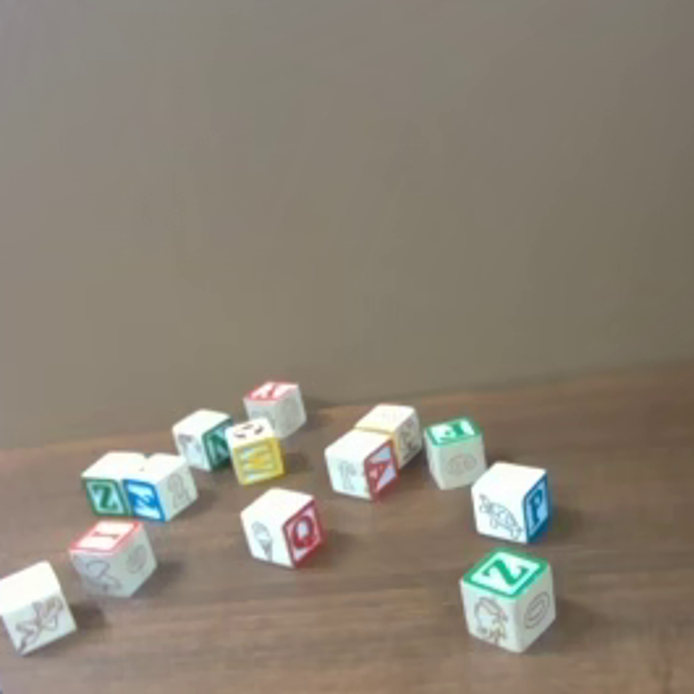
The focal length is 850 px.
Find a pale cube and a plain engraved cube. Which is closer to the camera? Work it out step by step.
Pale cube: pixel (278, 519), depth ≈ 45.5 cm
Plain engraved cube: pixel (506, 582), depth ≈ 37.2 cm
Depths: 37.2 < 45.5
Closer: plain engraved cube
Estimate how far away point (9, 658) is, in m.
0.430
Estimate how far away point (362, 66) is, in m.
0.545
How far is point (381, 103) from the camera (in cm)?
55.4
